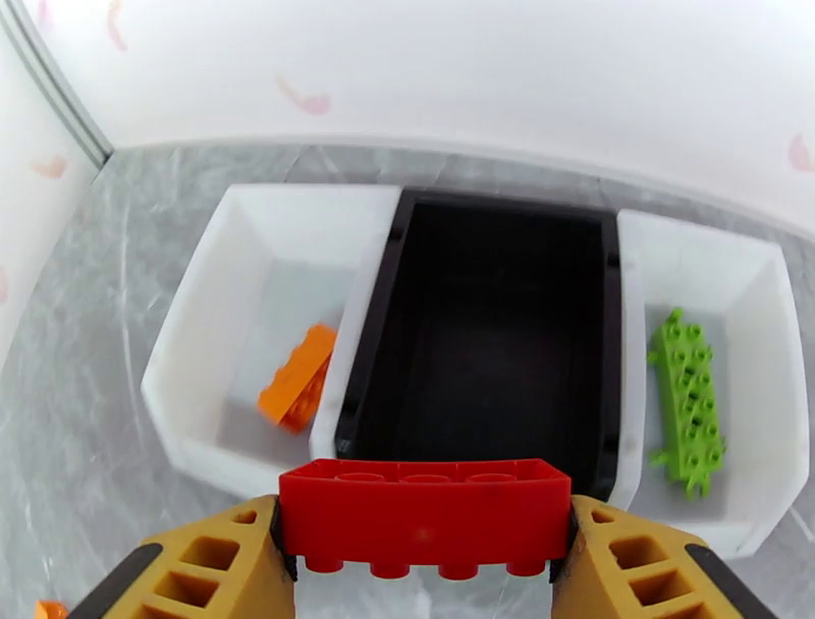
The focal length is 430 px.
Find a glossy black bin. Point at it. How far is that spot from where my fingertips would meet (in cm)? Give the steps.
Where the fingertips would meet: at (427, 523), depth ~ 9.0 cm
Glossy black bin: at (488, 357), depth ~ 26.2 cm
Forward = object depth - fingertip depth = 26.2 - 9.0 = 17.2 cm
Right of the fingertips ~ 4.2 cm
Down from the fingertips ~ -2.1 cm
Distance = sqrt(forward**2 + right**2 + down**2) = sqrt(17.2**2 + 4.2**2 + (-2.1)**2) = 17.8 cm
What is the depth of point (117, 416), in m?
0.277
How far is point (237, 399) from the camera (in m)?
0.270
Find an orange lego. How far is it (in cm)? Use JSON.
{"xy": [289, 400], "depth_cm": 23.2}
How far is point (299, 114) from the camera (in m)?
0.387
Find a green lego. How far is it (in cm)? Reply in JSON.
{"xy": [692, 454], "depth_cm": 19.4}
